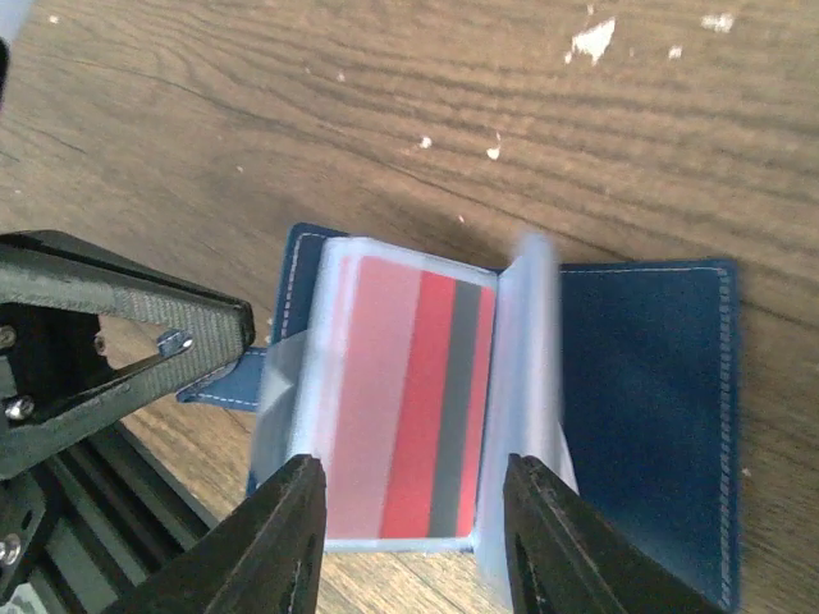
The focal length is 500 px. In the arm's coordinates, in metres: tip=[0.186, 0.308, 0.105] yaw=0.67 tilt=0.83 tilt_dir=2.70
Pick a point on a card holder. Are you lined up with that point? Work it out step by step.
Card holder: at (646, 385)
Where the gripper would land if lowered straight down: (528, 471)
Gap right in the image ~ 0.040 m
Gap up in the image ~ 0.025 m
Image right, in the arm's axes = (cos(yaw), sin(yaw)) = (cos(0.67), sin(0.67)) = (0.784, 0.621)
Image up, in the arm's axes = (-sin(yaw), cos(yaw)) = (-0.621, 0.784)
Move = gap right * image right + gap up * image up = 0.040 * (0.784, 0.621) + 0.025 * (-0.621, 0.784) = (0.016, 0.044) m
Target = tip + move = (0.186, 0.308) + (0.016, 0.044) = (0.202, 0.352) m
Distance to move = sqrt(0.016**2 + 0.044**2) = 0.047 m
Lined up (within 0.02 m)? 0.047 >= 0.02, so no
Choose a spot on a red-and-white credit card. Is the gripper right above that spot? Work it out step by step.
Red-and-white credit card: at (416, 403)
Where the gripper would land if lowered straight down: (528, 471)
Gap right in the image ~ -0.021 m
Gap up in the image ~ 0.020 m
Image right, in the arm's axes = (cos(yaw), sin(yaw)) = (cos(0.67), sin(0.67)) = (0.784, 0.621)
Image up, in the arm's axes = (-sin(yaw), cos(yaw)) = (-0.621, 0.784)
Move = gap right * image right + gap up * image up = -0.021 * (0.784, 0.621) + 0.020 * (-0.621, 0.784) = (-0.029, 0.003) m
Target = tip + move = (0.186, 0.308) + (-0.029, 0.003) = (0.157, 0.311) m
Distance to move = sqrt((-0.029)**2 + 0.003**2) = 0.029 m
Lined up (within 0.02 m)? 0.029 >= 0.02, so no
